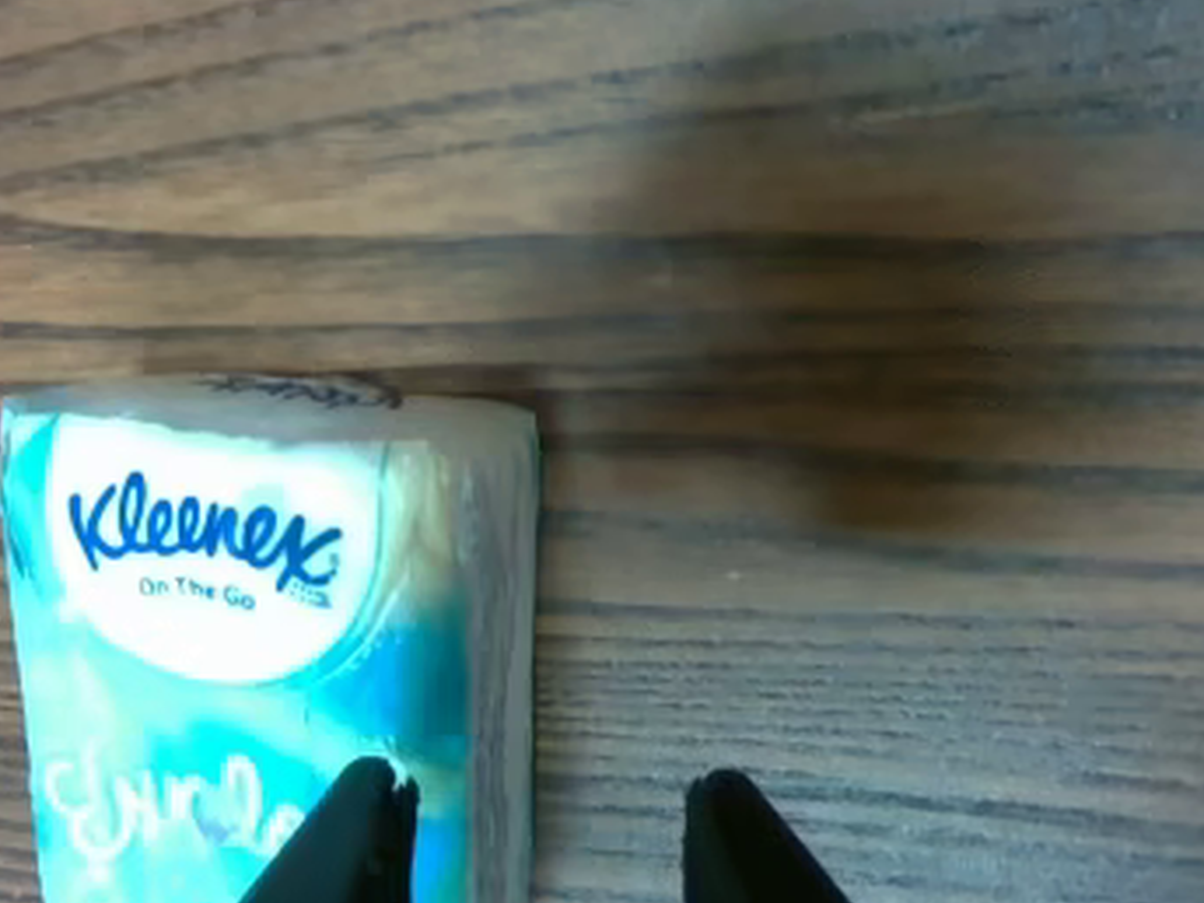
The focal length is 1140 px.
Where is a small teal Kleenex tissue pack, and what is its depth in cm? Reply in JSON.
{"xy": [267, 530], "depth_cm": 10.4}
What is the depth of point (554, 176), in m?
0.12
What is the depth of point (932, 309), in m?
0.11
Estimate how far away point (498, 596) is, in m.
0.11
